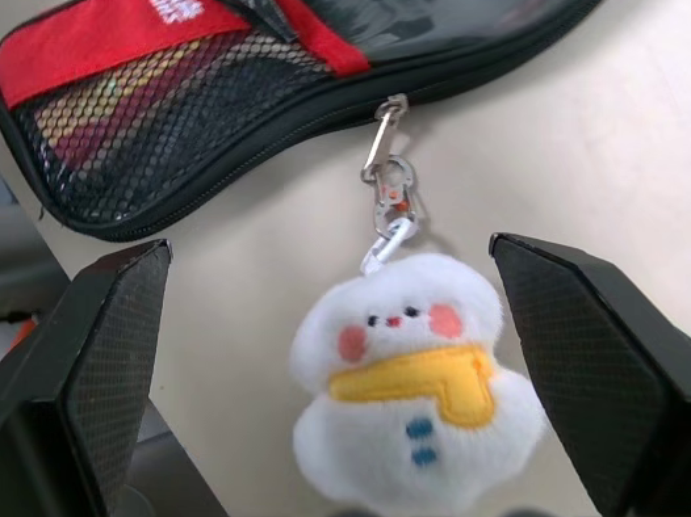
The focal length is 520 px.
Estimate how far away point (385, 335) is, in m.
0.125
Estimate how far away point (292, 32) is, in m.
0.172
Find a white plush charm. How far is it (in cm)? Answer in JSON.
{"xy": [417, 421], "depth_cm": 11.6}
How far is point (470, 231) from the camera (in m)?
0.166
